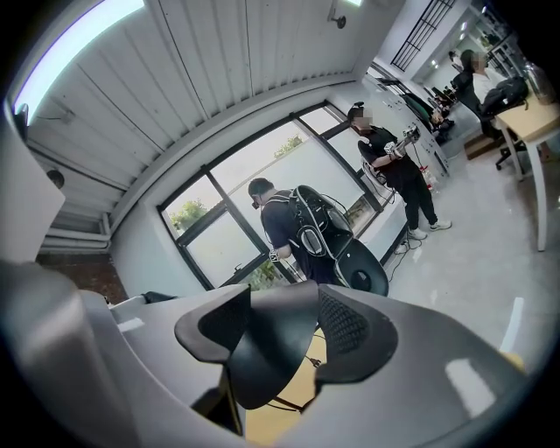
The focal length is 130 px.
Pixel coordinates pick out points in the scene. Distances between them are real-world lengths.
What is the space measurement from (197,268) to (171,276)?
344 mm

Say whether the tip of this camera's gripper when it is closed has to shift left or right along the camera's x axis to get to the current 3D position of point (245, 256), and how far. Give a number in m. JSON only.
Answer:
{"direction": "left", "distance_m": 0.442}

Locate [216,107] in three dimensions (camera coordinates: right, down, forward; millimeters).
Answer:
(-845, -1477, 1299)

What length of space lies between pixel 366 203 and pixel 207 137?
2.498 metres

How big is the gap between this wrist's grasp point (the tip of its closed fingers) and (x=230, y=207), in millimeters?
1640

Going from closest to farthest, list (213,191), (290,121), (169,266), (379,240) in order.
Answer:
(169,266) → (379,240) → (213,191) → (290,121)

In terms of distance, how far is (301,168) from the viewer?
6.024 feet

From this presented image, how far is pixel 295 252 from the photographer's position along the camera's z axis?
32.22 inches

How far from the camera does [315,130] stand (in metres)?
1.877

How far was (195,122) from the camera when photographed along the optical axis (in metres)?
1.292

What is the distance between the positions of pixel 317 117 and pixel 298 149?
0.954 m

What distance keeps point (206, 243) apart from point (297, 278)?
49.45 inches

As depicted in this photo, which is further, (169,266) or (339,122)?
(339,122)

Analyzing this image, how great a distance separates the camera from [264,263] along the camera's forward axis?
158.3 centimetres

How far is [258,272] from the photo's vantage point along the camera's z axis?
157.6cm

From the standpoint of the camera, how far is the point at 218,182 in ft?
5.390

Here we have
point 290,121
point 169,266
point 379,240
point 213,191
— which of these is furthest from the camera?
point 290,121

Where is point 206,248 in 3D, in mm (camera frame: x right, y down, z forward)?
(-963, 366, 1554)

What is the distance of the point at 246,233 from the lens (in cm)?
161.1

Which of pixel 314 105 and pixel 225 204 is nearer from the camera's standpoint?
pixel 225 204

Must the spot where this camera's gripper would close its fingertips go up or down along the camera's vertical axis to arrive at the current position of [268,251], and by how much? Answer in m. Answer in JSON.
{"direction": "down", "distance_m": 0.320}

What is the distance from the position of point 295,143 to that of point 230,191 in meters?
1.233

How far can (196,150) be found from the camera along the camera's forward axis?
1.416 m

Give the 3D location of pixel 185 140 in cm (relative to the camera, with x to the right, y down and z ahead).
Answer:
(-122.7, -102.1, 130.5)

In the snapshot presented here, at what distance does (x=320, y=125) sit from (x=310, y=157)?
822mm

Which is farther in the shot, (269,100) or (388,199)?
(388,199)

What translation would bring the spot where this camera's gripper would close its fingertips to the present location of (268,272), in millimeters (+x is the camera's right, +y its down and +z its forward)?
(-161, 599, 1480)
